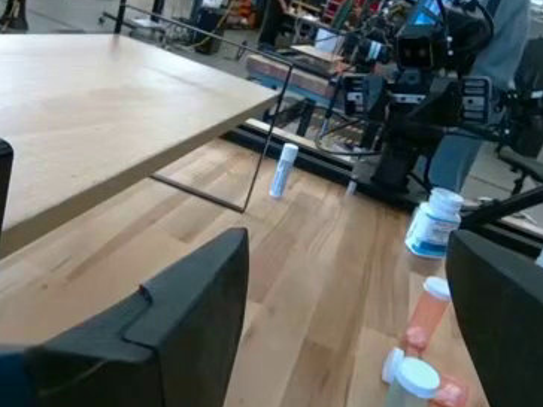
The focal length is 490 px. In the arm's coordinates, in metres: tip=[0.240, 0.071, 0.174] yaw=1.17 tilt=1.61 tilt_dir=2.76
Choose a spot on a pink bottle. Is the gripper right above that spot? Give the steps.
Pink bottle: pixel (451, 397)
Where the gripper would land: below the picture
Error right in the picture ≈ 0.158 m
Error up in the picture ≈ 0.197 m
Picture right, in the arm's axes = (cos(yaw), sin(yaw)) = (cos(1.17), sin(1.17)) = (0.390, 0.921)
Picture up, in the arm's axes = (-sin(yaw), cos(yaw)) = (-0.921, 0.390)
Move = error right · picture right + error up · picture up = 0.158 · (0.390, 0.921) + 0.197 · (-0.921, 0.390) = (-0.120, 0.222) m
New position = tip + move = (0.240, 0.071) + (-0.120, 0.222) = (0.120, 0.293) m
Length of the move = √((-0.120)² + 0.222²) = 0.252 m
Lined up (within 0.02 m)? 0.252 ≥ 0.02, so no
